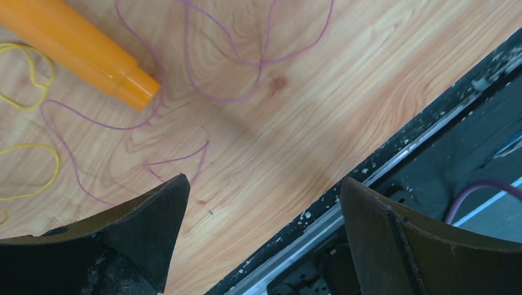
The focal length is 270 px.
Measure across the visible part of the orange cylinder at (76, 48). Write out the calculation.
True span: about 3.0 cm
Edge pixels: (64, 66), (92, 25)
Apparent span = sqrt((92 - 64)^2 + (66 - 25)^2) = 50 px
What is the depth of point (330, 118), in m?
0.23
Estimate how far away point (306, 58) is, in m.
0.20
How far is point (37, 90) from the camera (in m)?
0.19
